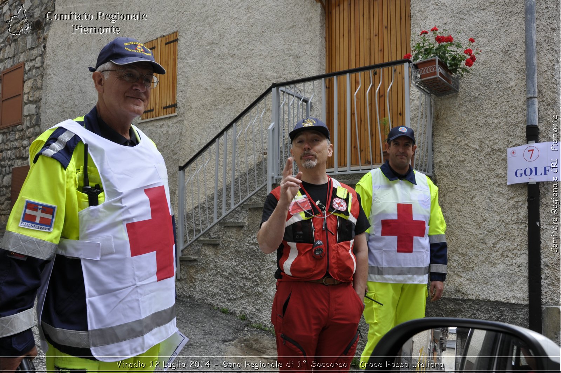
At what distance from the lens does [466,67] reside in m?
4.45

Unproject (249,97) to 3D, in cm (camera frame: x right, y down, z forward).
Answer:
(-48, -140, 682)

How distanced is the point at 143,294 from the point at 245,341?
9.63 feet

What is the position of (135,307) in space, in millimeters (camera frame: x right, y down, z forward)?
(-572, 480, 1714)

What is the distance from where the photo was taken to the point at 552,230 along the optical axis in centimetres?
378

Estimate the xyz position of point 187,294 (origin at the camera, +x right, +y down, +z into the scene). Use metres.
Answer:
(-1.21, 1.41, 5.63)

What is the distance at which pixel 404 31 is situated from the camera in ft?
17.8

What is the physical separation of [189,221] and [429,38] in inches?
170

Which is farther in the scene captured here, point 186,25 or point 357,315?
point 186,25

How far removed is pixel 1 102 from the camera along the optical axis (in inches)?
418

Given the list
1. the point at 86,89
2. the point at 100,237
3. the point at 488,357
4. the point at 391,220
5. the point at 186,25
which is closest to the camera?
the point at 488,357

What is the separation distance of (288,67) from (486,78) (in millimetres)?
2876

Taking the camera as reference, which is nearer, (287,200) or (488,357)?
(488,357)

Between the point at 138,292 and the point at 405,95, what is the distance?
3383 millimetres

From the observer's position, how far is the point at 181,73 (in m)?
7.73

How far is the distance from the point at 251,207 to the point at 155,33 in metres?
4.89

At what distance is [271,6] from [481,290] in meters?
4.93

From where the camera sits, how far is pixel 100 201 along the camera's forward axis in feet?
5.47

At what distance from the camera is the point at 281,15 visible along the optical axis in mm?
6488

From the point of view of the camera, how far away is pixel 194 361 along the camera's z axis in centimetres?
391

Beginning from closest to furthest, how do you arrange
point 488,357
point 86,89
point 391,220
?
point 488,357 < point 391,220 < point 86,89

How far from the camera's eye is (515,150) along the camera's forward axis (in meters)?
4.02

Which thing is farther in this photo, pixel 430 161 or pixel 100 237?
pixel 430 161
